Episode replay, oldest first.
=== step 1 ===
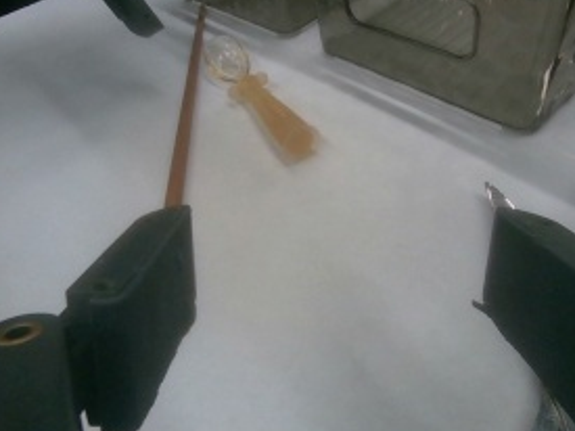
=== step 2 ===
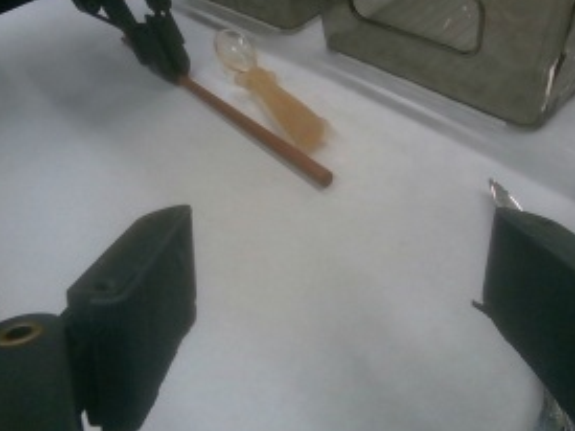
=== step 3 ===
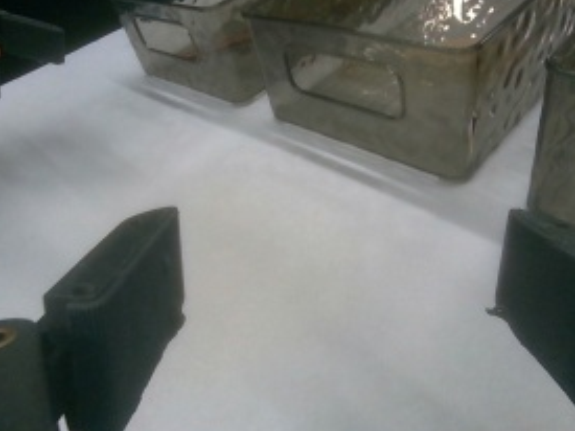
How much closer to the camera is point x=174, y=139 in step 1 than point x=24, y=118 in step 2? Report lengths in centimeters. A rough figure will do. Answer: 5
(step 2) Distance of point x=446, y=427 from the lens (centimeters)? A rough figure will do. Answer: 14
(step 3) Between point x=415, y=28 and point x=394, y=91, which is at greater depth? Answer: point x=415, y=28
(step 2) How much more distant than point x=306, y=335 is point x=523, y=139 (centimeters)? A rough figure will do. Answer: 4
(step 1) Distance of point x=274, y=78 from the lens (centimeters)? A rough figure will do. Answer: 29
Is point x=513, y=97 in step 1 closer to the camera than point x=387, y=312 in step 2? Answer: No.
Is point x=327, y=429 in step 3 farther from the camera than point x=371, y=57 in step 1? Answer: No.
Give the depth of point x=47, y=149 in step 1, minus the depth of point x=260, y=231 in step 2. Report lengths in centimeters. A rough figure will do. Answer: 8
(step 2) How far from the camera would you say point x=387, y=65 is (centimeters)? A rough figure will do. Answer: 26
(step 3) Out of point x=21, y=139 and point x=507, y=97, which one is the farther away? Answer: point x=21, y=139
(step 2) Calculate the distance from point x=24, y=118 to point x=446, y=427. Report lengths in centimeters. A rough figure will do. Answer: 32
